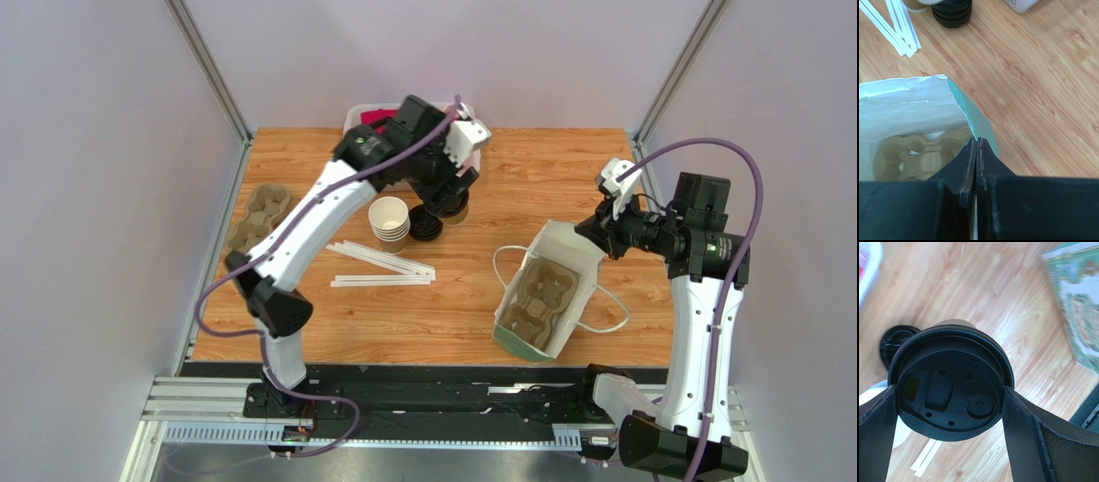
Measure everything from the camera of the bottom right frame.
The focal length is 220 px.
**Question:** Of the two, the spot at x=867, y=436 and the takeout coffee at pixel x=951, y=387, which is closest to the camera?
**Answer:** the spot at x=867, y=436

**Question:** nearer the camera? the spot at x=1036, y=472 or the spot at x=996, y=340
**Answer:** the spot at x=1036, y=472

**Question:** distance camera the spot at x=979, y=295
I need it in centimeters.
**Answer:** 41.6 cm

